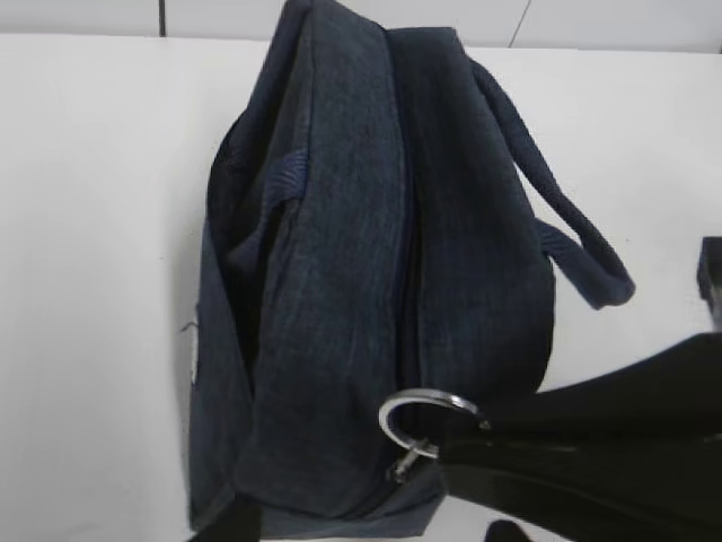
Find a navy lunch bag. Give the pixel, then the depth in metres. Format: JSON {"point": [340, 227], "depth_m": 0.18}
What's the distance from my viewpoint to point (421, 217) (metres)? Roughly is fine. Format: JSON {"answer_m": 0.20}
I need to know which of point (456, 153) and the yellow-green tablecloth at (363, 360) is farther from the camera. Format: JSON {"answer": null}
